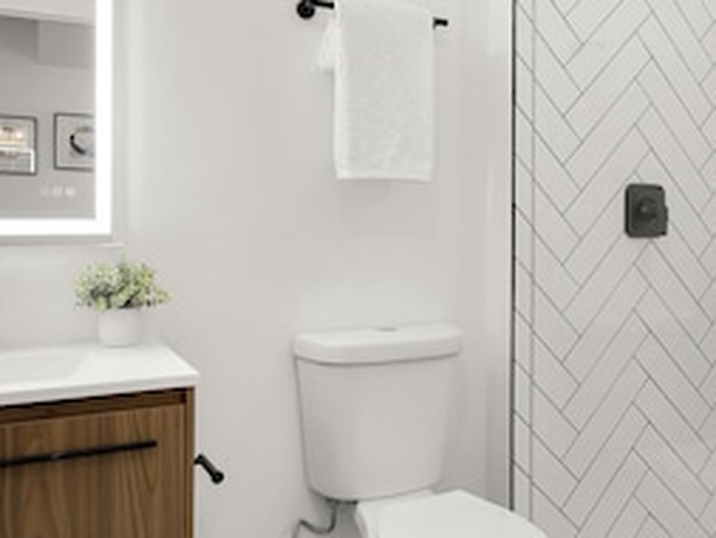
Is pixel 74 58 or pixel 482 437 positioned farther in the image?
pixel 482 437

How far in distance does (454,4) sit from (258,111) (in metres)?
0.69

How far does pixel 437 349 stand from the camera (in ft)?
6.56

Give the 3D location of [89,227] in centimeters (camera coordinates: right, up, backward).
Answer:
(-60, 10, -185)

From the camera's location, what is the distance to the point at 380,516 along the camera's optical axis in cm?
182

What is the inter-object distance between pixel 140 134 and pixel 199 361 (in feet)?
1.84

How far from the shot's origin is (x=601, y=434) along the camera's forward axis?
7.50ft

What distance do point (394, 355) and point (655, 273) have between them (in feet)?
2.93

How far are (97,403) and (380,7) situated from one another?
118 cm

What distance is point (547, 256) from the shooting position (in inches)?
87.3

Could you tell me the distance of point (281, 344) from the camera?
6.74 ft

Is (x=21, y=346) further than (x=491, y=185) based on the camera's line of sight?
No

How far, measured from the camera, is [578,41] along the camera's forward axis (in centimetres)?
220

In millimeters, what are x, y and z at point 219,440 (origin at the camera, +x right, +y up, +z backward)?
(-329, -413, -2005)

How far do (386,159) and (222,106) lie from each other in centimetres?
43

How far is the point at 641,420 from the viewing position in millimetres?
2309

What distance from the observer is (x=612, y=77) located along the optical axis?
7.25 ft

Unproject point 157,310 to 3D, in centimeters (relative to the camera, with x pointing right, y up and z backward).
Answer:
(-46, -9, -192)

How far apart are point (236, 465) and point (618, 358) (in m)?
1.12

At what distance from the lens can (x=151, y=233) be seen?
1910 mm
